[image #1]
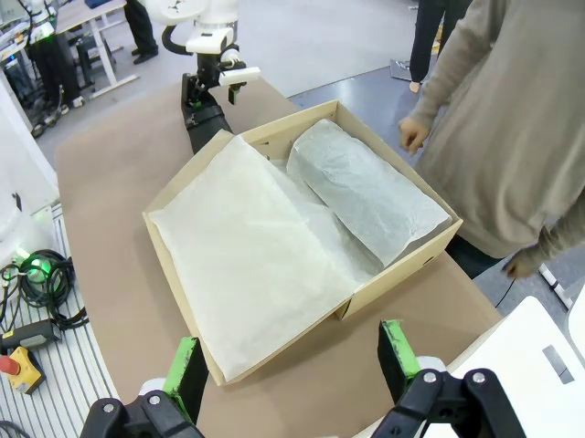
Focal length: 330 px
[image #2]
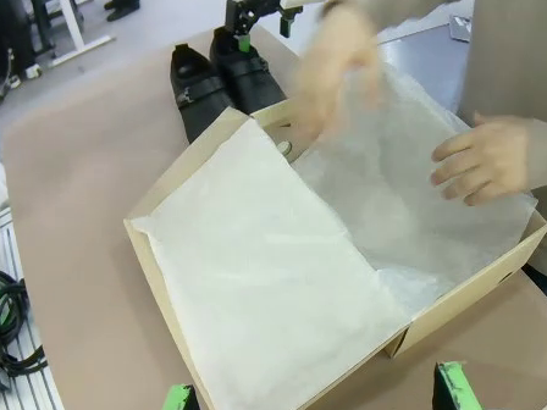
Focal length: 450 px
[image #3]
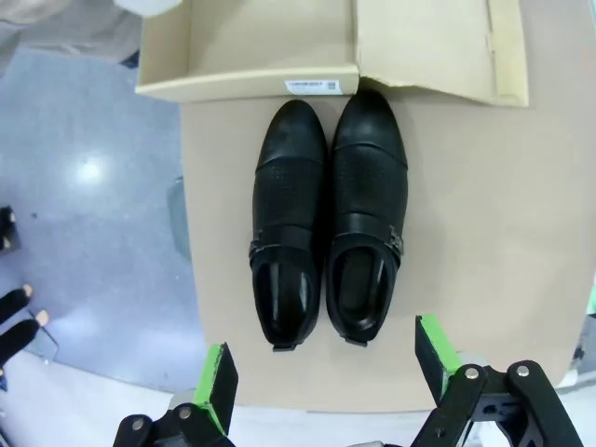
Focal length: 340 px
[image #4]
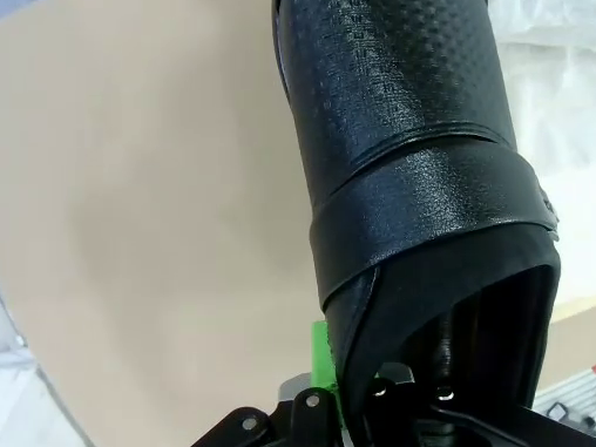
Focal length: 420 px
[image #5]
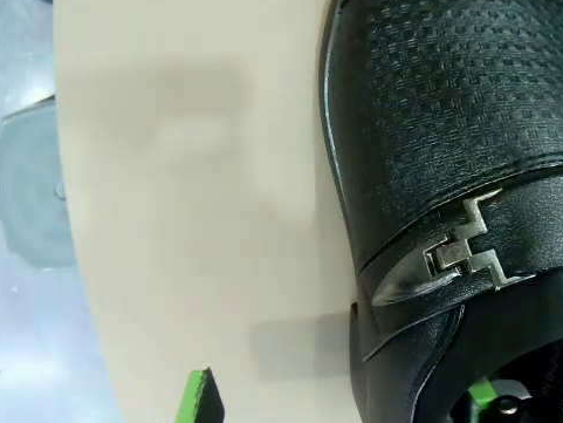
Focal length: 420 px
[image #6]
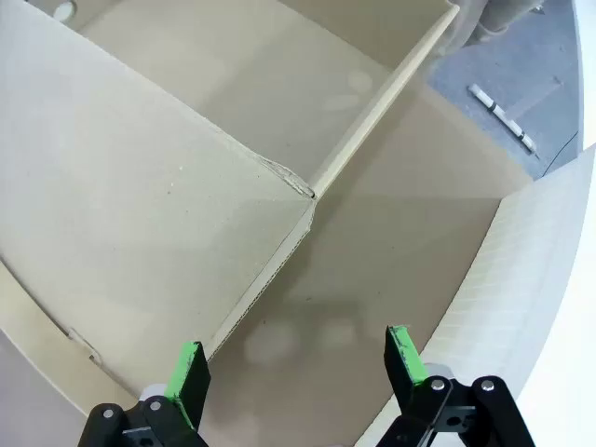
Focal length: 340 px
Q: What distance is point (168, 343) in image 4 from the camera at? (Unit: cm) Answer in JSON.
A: {"answer_cm": 43.2}
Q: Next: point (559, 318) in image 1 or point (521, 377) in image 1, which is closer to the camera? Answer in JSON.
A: {"answer": "point (521, 377) in image 1"}
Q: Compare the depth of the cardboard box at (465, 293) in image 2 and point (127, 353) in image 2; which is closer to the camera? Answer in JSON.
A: {"answer": "cardboard box at (465, 293) in image 2"}
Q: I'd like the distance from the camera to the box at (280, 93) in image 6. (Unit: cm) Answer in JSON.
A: {"answer_cm": 26.8}
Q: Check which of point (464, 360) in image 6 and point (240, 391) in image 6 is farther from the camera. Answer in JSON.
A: {"answer": "point (240, 391) in image 6"}
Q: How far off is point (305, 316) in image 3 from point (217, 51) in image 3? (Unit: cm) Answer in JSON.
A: {"answer_cm": 33.8}
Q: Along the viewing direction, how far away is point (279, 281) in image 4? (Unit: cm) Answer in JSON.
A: {"answer_cm": 41.1}
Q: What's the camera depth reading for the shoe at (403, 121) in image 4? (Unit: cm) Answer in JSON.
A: {"answer_cm": 10.2}
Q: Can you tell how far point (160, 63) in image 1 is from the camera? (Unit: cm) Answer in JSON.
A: {"answer_cm": 236.3}
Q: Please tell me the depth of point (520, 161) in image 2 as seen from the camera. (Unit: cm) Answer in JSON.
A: {"answer_cm": 36.8}
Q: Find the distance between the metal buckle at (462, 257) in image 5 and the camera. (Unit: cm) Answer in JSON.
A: {"answer_cm": 9.4}
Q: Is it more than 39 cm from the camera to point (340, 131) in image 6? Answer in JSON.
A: {"answer": false}
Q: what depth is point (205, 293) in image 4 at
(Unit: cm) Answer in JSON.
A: {"answer_cm": 41.1}
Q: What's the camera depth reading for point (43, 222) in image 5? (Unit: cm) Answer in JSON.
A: {"answer_cm": 63.9}
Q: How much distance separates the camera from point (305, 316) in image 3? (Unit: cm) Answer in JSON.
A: {"answer_cm": 35.6}
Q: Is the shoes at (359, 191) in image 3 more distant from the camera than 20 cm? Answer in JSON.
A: {"answer": true}
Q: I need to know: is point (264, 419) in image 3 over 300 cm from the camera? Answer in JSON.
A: {"answer": false}
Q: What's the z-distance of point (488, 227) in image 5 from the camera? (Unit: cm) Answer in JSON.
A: {"answer_cm": 9.3}
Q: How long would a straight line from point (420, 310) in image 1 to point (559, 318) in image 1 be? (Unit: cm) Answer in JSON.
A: {"answer_cm": 109.2}
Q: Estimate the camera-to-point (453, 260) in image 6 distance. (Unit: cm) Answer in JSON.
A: {"answer_cm": 25.5}
